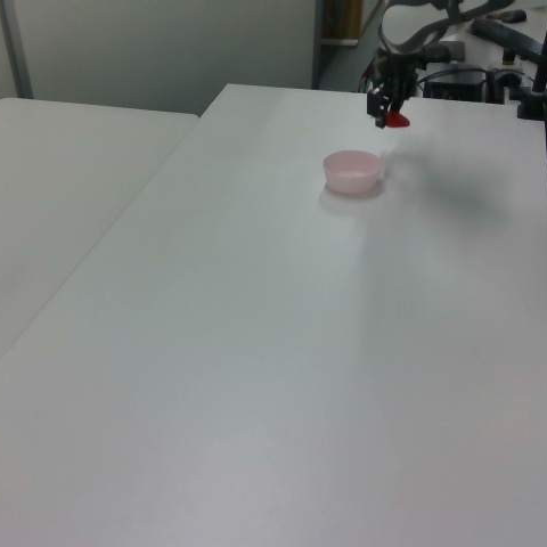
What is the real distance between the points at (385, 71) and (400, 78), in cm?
3.2
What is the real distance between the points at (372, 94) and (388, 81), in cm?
3.9
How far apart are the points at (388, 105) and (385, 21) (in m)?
0.251
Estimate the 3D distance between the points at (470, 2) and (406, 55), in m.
0.287
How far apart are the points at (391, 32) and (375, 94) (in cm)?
20.3
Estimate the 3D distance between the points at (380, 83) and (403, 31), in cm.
22.5
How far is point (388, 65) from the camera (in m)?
1.383
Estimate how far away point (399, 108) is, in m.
1.486
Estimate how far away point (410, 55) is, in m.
1.371
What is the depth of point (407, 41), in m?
1.205
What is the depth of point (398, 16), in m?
1.193
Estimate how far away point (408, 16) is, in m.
1.180
